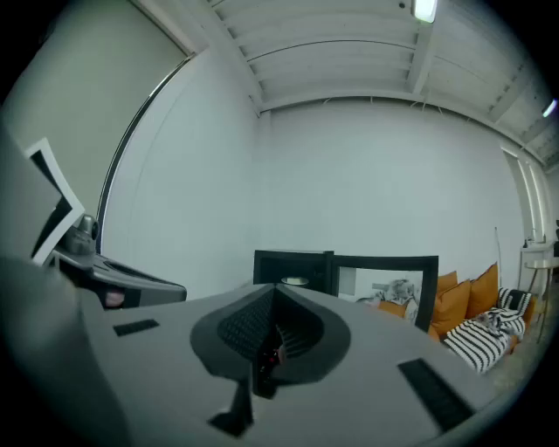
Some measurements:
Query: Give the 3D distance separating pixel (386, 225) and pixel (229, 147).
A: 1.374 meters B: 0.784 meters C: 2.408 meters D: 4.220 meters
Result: A
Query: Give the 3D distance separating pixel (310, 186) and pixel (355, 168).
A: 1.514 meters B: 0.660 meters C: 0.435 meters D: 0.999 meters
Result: C
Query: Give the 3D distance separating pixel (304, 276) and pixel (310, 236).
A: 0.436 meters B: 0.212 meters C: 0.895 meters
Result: A
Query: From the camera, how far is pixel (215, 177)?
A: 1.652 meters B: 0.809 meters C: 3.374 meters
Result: B
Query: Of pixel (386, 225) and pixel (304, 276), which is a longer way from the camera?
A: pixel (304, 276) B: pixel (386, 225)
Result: B
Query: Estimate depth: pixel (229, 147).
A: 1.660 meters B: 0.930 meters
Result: B
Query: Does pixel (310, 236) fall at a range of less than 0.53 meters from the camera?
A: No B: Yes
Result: A
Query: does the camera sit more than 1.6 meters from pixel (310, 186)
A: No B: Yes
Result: A
